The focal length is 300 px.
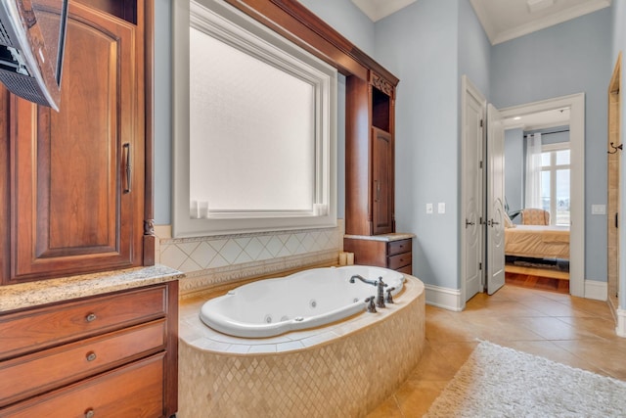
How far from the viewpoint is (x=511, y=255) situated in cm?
527

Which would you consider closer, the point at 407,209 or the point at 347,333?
the point at 347,333

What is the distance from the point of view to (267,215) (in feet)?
8.00

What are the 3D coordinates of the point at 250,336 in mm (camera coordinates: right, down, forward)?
(-277, 568, 1322)

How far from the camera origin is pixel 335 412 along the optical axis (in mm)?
1347

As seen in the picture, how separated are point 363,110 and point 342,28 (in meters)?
0.92

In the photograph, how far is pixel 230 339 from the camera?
1.31 m

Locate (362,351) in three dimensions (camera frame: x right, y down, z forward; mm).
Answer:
(244, 706, 1463)

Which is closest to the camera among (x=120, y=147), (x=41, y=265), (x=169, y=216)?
(x=41, y=265)

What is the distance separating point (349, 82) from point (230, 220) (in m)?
2.08

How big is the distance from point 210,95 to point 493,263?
12.1ft

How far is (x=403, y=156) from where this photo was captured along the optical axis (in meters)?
3.45

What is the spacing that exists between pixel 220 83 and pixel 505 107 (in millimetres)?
3837

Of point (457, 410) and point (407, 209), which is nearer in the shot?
point (457, 410)

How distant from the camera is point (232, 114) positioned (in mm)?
2227

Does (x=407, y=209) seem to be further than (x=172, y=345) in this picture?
Yes

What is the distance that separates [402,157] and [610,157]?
227 cm

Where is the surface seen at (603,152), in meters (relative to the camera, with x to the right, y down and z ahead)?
(3.30, -0.65, 3.37)

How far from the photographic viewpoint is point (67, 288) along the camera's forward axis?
1.09 meters

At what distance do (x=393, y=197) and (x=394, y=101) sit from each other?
3.72 feet

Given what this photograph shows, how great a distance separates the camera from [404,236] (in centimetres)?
319

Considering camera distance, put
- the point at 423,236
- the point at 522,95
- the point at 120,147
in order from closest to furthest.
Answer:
the point at 120,147 < the point at 423,236 < the point at 522,95

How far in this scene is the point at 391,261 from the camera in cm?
300
